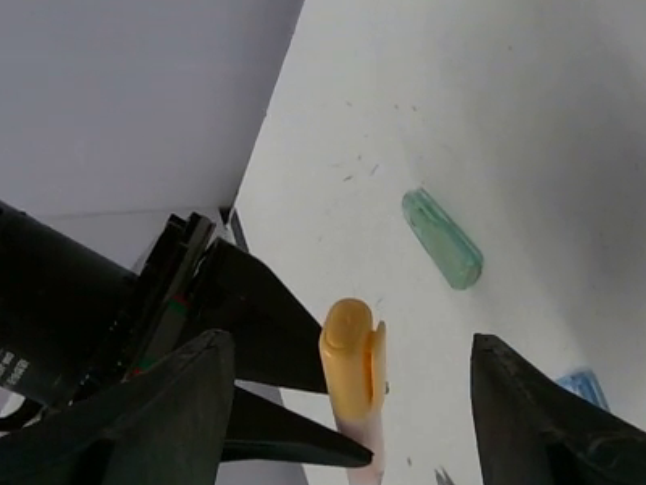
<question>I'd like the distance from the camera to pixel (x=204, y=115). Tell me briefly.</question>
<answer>I'd say 29.2 inches.</answer>
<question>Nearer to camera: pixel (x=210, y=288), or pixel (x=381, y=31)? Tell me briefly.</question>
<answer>Pixel (x=210, y=288), it seems.</answer>
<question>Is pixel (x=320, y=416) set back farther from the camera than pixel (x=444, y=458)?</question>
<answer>yes</answer>
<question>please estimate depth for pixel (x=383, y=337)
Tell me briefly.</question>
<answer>That's 7.7 inches.</answer>
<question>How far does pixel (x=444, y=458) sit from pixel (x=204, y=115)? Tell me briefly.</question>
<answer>The distance is about 18.8 inches.</answer>
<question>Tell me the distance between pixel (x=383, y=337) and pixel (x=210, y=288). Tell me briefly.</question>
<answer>It's about 2.5 inches.</answer>
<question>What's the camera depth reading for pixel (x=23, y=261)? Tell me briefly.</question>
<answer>Roughly 8.4 inches from the viewpoint.</answer>
